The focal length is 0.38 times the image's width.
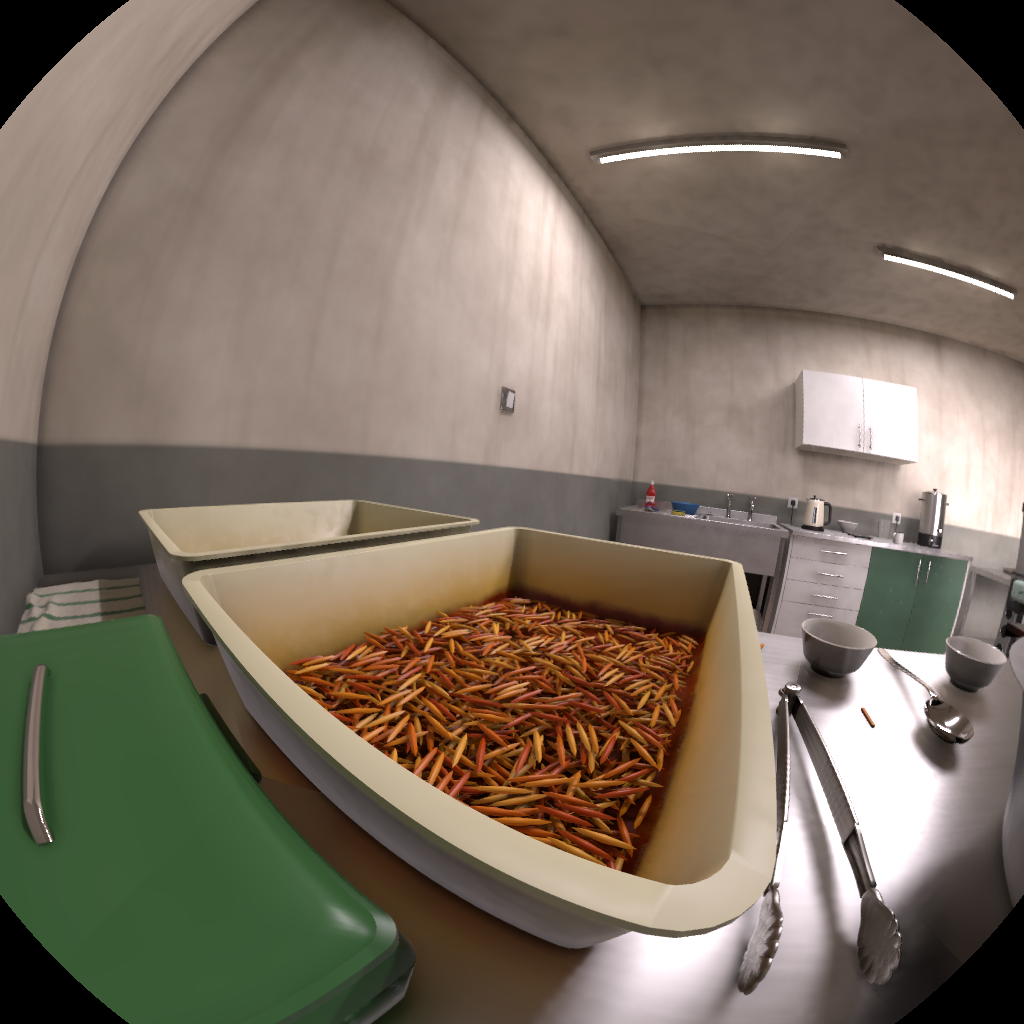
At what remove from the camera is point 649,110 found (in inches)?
35.46

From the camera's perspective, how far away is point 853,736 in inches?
7.48

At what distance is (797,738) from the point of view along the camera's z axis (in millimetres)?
209

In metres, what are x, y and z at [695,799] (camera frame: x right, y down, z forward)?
(0.071, 0.111, 0.108)

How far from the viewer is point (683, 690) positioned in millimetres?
298

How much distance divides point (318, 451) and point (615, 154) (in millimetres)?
1848

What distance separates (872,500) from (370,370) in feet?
11.121

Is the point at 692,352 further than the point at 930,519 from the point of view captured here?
Yes

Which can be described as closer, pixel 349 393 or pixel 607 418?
pixel 349 393

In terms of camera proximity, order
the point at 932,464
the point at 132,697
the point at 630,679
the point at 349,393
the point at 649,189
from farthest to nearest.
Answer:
1. the point at 932,464
2. the point at 649,189
3. the point at 349,393
4. the point at 630,679
5. the point at 132,697

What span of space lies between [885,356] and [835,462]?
1.074 m

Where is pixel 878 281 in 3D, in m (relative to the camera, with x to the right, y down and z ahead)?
(2.502, -1.573, 1.418)

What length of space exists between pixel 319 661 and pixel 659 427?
10.401 feet

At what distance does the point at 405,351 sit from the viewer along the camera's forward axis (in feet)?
3.025

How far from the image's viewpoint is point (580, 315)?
1.853m

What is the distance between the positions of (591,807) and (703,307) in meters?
3.548

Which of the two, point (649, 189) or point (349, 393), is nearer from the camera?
point (349, 393)

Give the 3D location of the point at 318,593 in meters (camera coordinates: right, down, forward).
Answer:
(-0.160, 0.067, 0.286)

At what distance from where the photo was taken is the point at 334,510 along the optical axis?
2.329 feet

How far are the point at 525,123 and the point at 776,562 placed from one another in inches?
110.06

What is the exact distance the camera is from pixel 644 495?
3092 millimetres

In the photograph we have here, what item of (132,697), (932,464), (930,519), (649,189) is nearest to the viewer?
(132,697)

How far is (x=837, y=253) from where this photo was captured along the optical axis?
1388 mm
